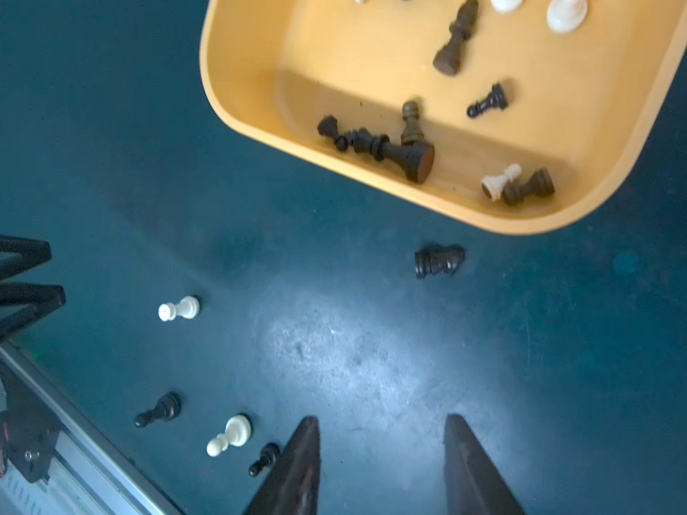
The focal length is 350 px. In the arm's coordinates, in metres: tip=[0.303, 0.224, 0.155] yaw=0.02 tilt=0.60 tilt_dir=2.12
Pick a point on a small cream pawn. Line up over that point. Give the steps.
Small cream pawn: at (567, 8)
Going straight down, the gripper lands at: (442, 335)
Gap right in the image ~ 0.075 m
Gap up in the image ~ 0.183 m
Image right, in the arm's axes = (cos(yaw), sin(yaw)) = (cos(0.02), sin(0.02)) = (1.000, 0.020)
Image up, in the arm's axes = (-sin(yaw), cos(yaw)) = (-0.020, 1.000)
Move = gap right * image right + gap up * image up = 0.075 * (1.000, 0.020) + 0.183 * (-0.020, 1.000) = (0.071, 0.184) m
Goal = tip + move = (0.303, 0.224) + (0.071, 0.184) = (0.374, 0.408) m
Length of the move = sqrt(0.071**2 + 0.184**2) = 0.197 m
Already lined up (within 0.02 m)? 0.197 >= 0.02, so no
